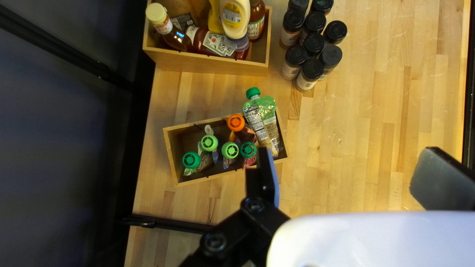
Measured from the camera, the spice jar at (294, 18) is 555 millimetres away.
The black-lidded jar at (296, 54) appears at a camera distance of 547 millimetres.
The width of the black-lidded jar at (296, 54) is 39 millimetres.
Straight-line distance, the spice jar at (294, 18) to the black-lidded jar at (296, 54): 80 millimetres.
